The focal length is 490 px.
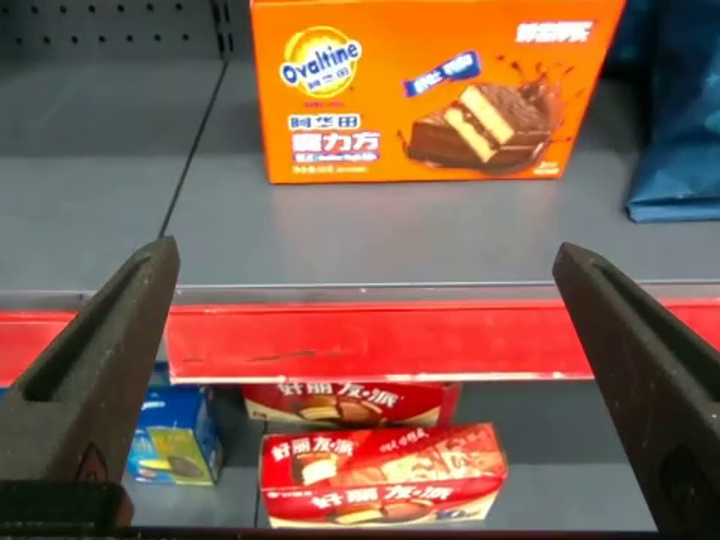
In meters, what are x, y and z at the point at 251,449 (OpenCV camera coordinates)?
(-0.134, 0.221, 0.596)

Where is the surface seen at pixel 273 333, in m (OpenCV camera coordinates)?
(-0.042, 0.031, 0.236)

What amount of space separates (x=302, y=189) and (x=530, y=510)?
475 millimetres

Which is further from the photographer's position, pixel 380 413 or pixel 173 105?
pixel 380 413

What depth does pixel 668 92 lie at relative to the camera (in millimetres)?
297

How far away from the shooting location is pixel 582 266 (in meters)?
0.12

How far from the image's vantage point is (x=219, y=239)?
25.9cm

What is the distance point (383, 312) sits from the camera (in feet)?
0.76

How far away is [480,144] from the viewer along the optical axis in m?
0.28

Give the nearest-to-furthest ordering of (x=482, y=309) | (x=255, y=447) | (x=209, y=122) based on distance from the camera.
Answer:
1. (x=482, y=309)
2. (x=209, y=122)
3. (x=255, y=447)

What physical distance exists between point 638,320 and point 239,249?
7.72 inches

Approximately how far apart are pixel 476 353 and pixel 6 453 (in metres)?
0.21

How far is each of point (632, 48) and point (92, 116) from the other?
394 millimetres

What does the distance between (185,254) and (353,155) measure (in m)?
0.11

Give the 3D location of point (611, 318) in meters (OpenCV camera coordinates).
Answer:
(0.052, 0.010, 0.103)

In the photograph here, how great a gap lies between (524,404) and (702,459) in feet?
1.99

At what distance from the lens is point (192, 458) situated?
522 millimetres

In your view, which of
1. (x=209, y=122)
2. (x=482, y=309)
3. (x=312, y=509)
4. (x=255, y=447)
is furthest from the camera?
(x=255, y=447)

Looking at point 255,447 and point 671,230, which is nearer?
point 671,230

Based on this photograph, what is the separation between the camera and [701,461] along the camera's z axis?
0.08 metres

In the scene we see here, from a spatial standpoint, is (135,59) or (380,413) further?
(380,413)

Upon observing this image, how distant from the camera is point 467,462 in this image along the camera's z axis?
493 mm

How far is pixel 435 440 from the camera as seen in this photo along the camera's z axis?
0.51 metres
